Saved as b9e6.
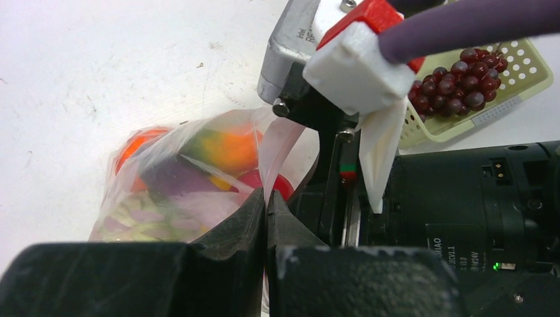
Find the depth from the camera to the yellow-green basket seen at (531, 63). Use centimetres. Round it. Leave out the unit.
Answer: 38
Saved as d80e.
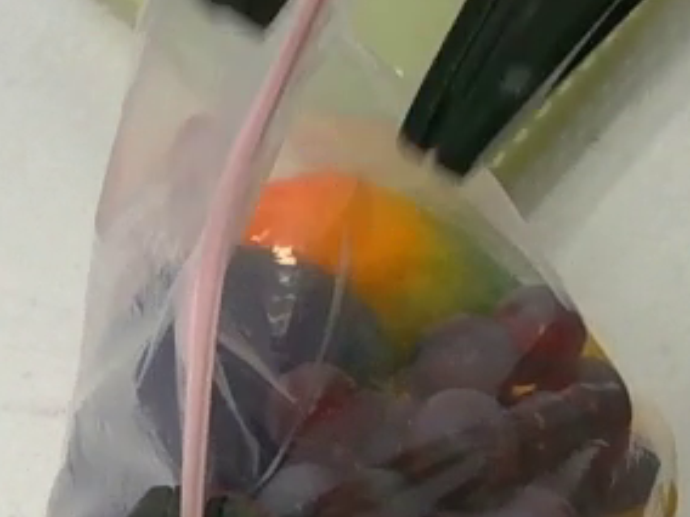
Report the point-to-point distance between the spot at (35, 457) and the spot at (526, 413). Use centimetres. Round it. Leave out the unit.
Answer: 36
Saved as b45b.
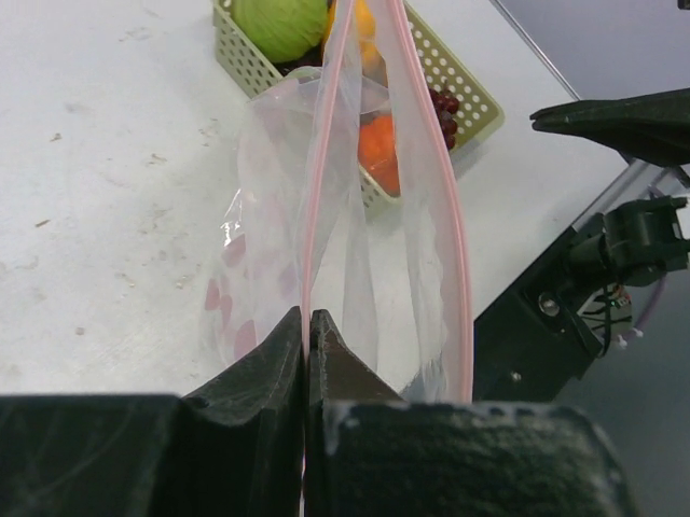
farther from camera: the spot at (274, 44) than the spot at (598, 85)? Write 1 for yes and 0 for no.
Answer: 0
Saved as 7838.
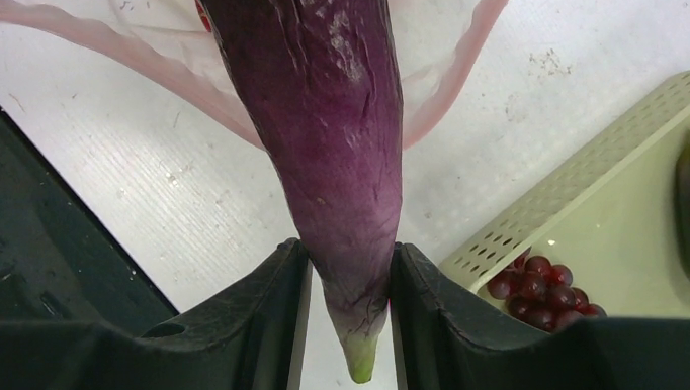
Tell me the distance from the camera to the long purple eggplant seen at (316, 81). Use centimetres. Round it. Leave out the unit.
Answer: 9
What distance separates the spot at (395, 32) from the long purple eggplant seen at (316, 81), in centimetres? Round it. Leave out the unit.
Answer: 27
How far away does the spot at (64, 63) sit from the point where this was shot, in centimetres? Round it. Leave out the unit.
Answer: 31
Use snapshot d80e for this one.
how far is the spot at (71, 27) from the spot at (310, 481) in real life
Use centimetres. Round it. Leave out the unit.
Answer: 48
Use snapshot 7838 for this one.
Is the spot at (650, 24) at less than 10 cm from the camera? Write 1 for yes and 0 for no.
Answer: 0
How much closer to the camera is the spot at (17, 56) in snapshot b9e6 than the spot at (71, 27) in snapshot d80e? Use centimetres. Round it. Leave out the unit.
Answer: 19
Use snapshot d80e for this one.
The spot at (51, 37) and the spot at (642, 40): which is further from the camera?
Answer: spot at (51, 37)
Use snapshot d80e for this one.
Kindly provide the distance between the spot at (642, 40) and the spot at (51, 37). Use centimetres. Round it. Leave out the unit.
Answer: 31
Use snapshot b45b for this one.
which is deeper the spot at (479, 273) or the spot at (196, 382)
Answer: spot at (479, 273)
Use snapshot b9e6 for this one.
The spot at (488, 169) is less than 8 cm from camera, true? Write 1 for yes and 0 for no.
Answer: 0
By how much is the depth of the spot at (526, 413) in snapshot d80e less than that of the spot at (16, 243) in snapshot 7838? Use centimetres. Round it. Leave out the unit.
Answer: 12
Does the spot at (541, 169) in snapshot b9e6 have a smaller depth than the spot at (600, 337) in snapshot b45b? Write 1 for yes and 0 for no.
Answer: 1
